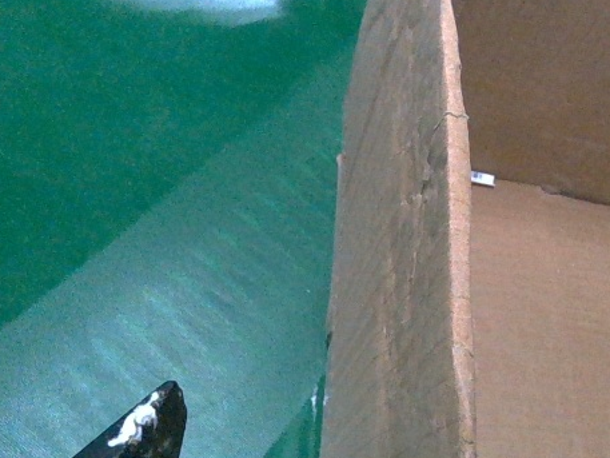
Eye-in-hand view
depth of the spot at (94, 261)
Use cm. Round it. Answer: 33 centimeters from the camera.
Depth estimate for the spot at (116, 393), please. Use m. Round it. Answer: Approximately 0.29 meters.
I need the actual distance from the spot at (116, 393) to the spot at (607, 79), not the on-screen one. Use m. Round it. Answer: Looks like 0.33 meters.
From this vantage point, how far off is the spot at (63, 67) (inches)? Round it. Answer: Approximately 16 inches.
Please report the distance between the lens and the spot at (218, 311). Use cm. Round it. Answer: It's about 32 centimeters away.
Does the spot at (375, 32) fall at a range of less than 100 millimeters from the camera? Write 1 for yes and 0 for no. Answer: 0
